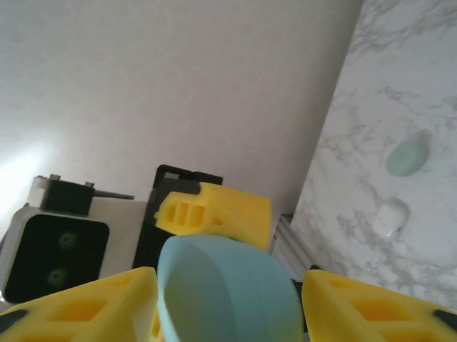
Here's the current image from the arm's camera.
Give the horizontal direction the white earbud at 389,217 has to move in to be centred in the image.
left
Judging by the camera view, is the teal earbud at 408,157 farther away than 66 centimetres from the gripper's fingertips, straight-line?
no
